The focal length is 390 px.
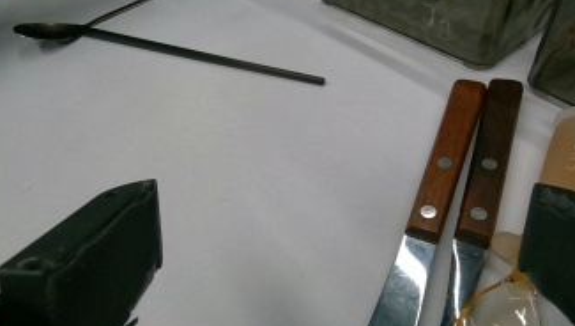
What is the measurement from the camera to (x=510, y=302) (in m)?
0.12

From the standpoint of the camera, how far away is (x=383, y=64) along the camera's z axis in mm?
231

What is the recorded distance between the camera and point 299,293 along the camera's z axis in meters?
0.14

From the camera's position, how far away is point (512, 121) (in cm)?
16.9

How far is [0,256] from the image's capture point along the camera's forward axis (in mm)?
183

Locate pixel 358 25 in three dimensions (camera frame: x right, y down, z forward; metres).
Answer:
(0.049, -0.095, 0.265)

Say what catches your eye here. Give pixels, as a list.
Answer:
- tan-handled clear spoon (570, 153)

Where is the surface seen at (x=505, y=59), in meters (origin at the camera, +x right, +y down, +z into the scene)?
(0.123, -0.059, 0.213)

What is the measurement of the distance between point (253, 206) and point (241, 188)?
1.3 centimetres

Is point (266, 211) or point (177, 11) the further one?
point (177, 11)

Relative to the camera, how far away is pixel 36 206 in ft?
0.66

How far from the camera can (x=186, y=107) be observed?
0.24 metres

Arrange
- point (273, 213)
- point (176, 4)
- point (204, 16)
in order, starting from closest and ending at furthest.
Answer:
point (273, 213), point (204, 16), point (176, 4)

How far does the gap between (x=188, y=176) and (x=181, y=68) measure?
0.10 metres

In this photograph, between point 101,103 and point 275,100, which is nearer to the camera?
point 275,100

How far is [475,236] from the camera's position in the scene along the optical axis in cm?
13.9

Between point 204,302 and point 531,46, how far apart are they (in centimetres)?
22.0

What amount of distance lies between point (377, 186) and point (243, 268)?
68 millimetres
